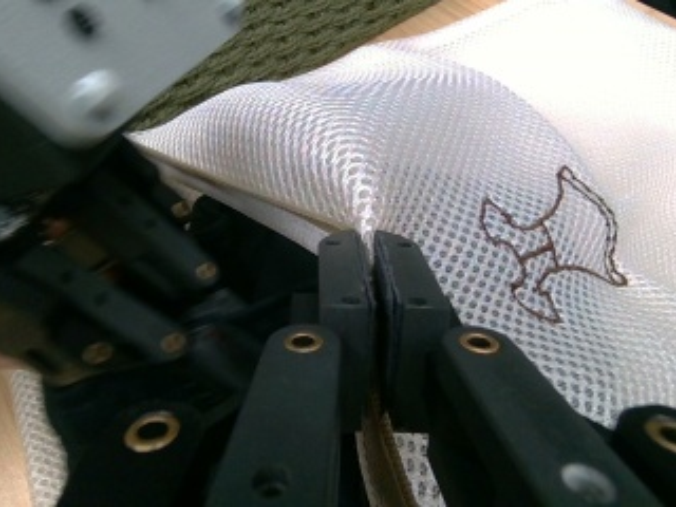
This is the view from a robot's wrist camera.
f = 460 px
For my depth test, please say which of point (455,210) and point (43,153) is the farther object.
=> Point (455,210).
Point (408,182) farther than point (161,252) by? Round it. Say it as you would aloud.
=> Five centimetres.
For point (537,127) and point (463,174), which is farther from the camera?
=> Point (537,127).
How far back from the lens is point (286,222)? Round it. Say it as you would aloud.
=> Sixteen centimetres.
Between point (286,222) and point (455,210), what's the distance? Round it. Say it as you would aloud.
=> Six centimetres.
